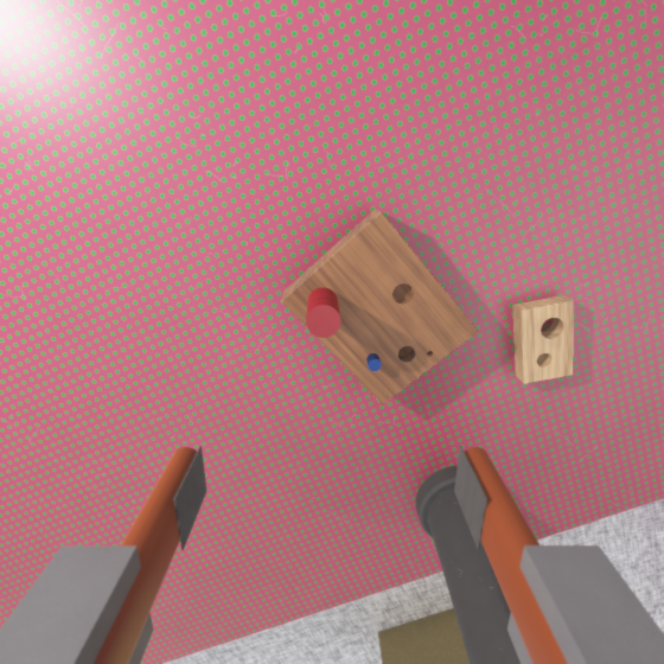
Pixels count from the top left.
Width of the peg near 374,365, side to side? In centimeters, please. 1.1 cm
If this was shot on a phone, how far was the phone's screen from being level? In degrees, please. 20 degrees
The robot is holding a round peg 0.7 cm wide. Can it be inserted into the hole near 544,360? Yep
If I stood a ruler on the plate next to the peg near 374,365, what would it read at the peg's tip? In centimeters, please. 1.2 cm
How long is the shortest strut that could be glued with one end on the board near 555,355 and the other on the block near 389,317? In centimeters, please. 4.3 cm
